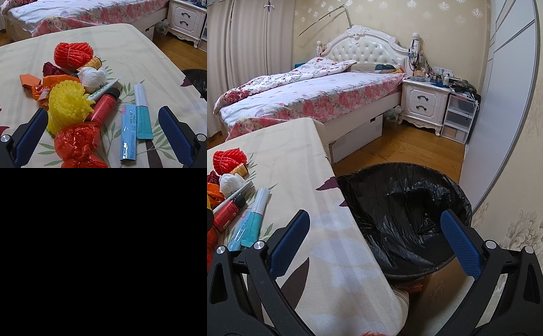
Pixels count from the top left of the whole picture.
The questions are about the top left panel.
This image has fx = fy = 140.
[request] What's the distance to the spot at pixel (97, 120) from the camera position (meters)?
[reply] 0.169 m
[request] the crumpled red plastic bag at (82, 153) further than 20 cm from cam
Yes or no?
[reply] no
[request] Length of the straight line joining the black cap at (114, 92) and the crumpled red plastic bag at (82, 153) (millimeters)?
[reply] 106 mm
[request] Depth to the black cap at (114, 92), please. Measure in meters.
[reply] 0.205 m
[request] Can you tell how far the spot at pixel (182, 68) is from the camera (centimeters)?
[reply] 123.5 cm
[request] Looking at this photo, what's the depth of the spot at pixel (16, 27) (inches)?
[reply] 46.0 in
